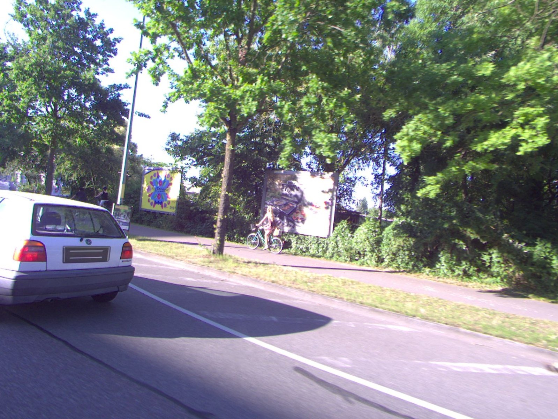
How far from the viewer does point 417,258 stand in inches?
532

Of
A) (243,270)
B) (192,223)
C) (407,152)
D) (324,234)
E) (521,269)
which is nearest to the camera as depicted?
(407,152)

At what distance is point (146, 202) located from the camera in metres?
22.6

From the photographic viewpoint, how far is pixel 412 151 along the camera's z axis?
299 inches

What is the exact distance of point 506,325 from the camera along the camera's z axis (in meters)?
6.71

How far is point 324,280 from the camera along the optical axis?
923cm

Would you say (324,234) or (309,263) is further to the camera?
(324,234)

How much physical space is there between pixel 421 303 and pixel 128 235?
6414 millimetres

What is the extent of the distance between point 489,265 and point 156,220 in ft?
60.1

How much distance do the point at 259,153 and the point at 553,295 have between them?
12.8 m

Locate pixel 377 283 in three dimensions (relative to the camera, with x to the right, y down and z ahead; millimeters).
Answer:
(2738, 2005, 9729)

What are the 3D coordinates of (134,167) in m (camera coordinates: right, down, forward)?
(-13.40, -3.76, 31.38)

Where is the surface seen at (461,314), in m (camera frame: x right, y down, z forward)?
(3.76, 2.08, 7.22)

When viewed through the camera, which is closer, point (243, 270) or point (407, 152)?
point (407, 152)

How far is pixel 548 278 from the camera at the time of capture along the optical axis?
11059mm

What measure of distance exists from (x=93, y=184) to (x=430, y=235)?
23.5 m

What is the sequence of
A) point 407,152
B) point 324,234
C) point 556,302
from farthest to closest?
point 324,234 > point 556,302 > point 407,152

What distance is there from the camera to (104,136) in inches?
575

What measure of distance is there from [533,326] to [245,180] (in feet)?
43.2

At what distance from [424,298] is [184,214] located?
14794 mm

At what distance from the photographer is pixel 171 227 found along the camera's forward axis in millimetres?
19137

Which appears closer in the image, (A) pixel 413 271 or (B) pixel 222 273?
(B) pixel 222 273

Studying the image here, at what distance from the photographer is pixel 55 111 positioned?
14998mm
